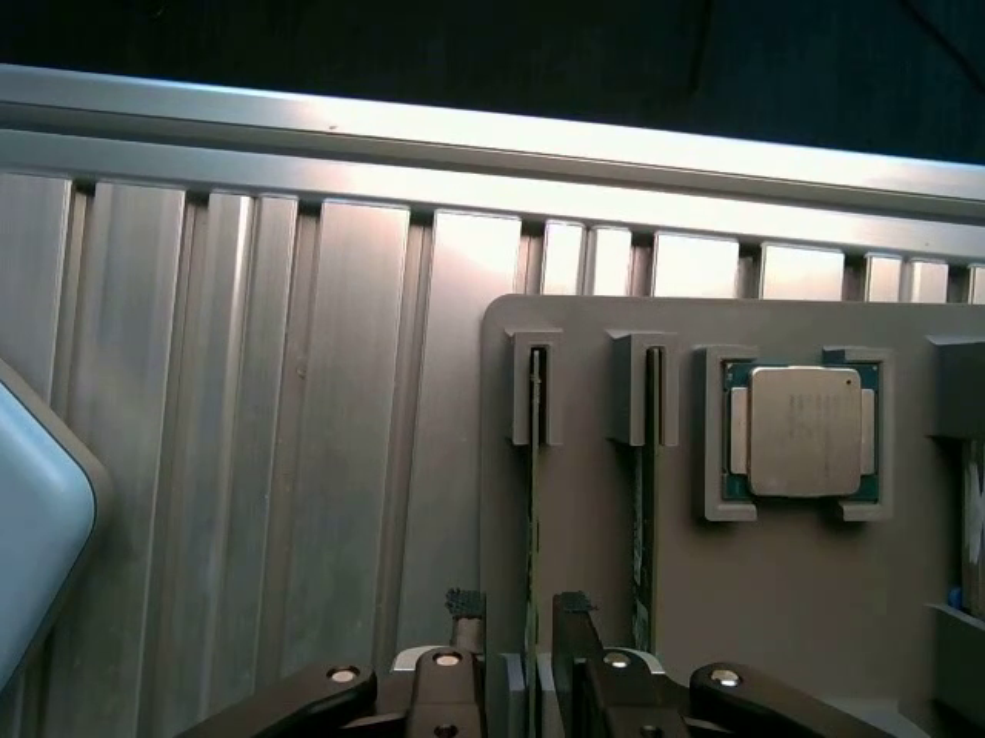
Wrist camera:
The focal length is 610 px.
Tell me how far into the scene the square silver processor sits, measured from the camera.
197 mm

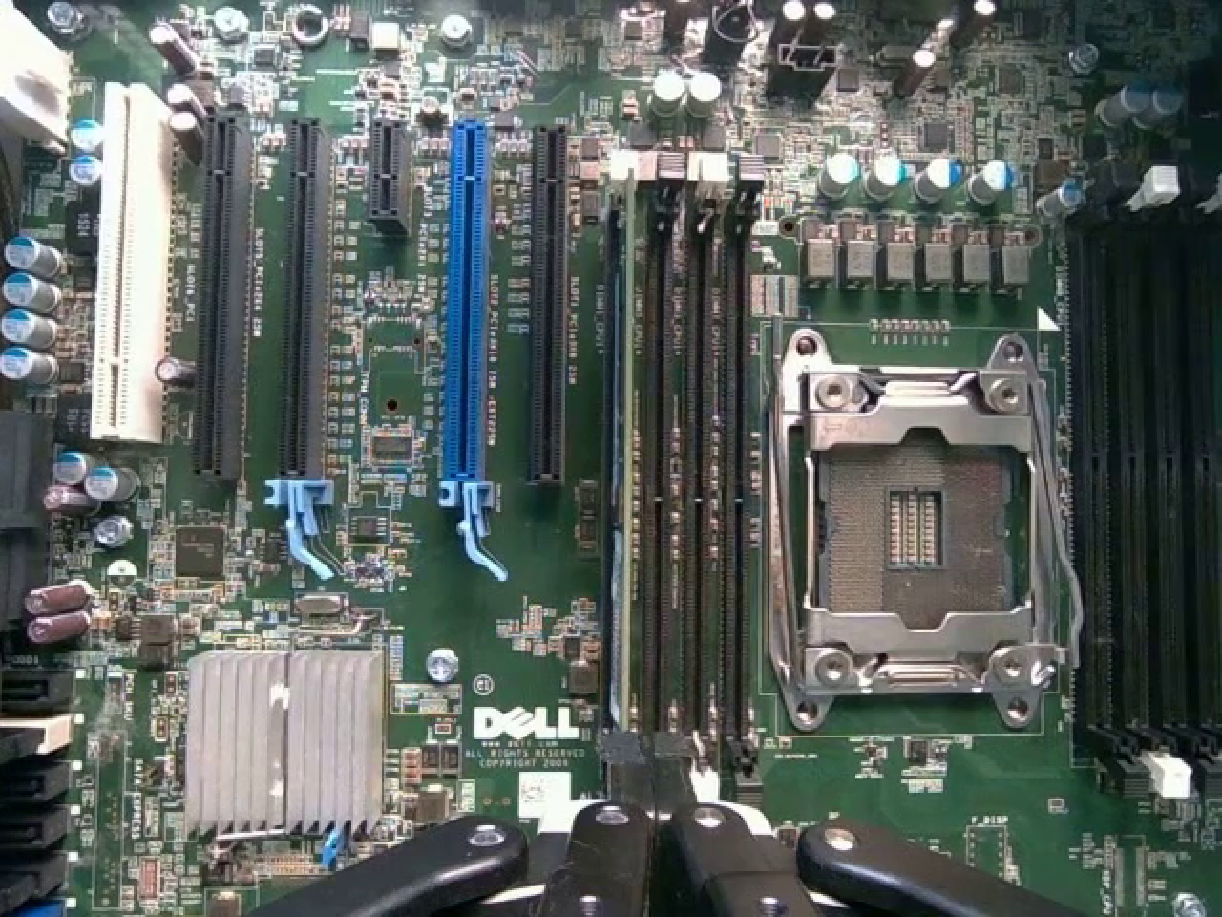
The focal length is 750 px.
Tell me how far into the scene the CPU socket sits, measured from the camera.
197 mm

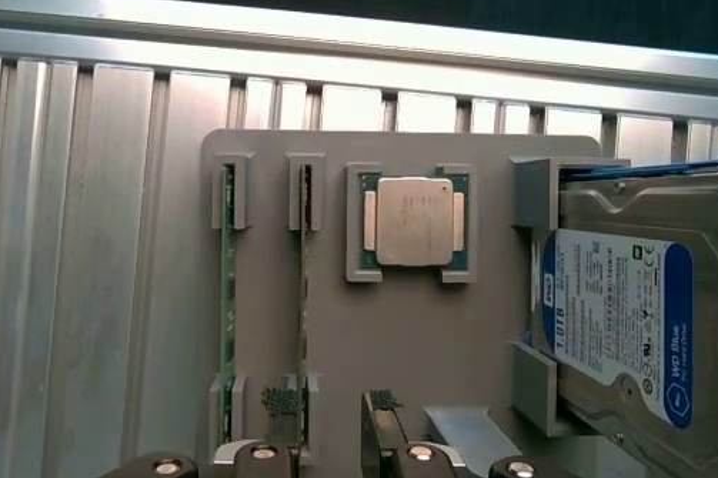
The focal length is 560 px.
Tell me how far into the scene the silver hard drive sits, measured from the camera.
191 mm

